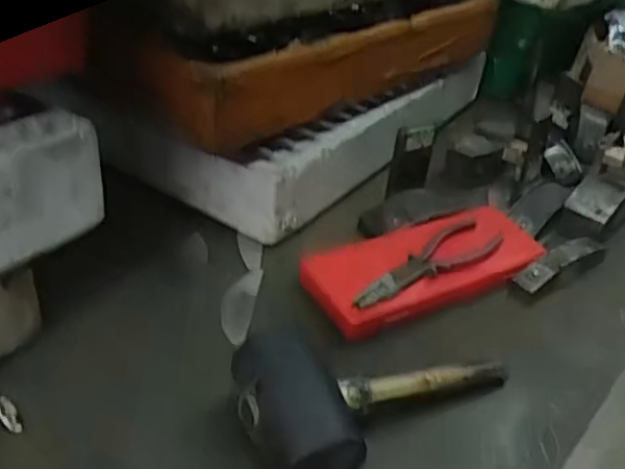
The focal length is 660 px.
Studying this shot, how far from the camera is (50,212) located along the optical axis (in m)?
0.49

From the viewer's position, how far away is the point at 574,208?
771 mm

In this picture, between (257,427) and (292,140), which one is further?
(292,140)

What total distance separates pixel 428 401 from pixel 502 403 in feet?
0.23

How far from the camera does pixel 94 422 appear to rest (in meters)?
0.54

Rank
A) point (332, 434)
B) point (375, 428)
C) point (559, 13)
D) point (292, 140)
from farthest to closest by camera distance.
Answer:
point (559, 13) → point (292, 140) → point (375, 428) → point (332, 434)

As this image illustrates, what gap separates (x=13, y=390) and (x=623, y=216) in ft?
2.26

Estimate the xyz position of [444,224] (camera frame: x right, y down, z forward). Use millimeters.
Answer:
(144, -11, 726)

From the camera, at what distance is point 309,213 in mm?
748

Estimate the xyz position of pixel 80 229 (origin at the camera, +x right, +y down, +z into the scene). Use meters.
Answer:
(-0.181, -0.004, 0.518)

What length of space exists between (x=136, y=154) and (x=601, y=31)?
2.961 feet

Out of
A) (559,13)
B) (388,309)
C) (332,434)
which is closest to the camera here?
(332,434)

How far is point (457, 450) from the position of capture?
511 millimetres

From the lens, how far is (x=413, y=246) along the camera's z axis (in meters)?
0.71

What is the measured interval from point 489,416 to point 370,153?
0.36 meters

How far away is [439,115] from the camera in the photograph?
1.00m

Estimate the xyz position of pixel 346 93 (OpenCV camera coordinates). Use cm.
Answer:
(3.9, -16.3, 76.5)

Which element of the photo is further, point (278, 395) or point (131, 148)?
point (131, 148)

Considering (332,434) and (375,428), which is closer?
(332,434)

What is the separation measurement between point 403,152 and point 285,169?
0.13 metres

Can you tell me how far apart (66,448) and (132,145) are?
358mm

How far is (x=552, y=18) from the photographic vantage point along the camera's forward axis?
1.07 m

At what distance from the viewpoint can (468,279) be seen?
668 mm
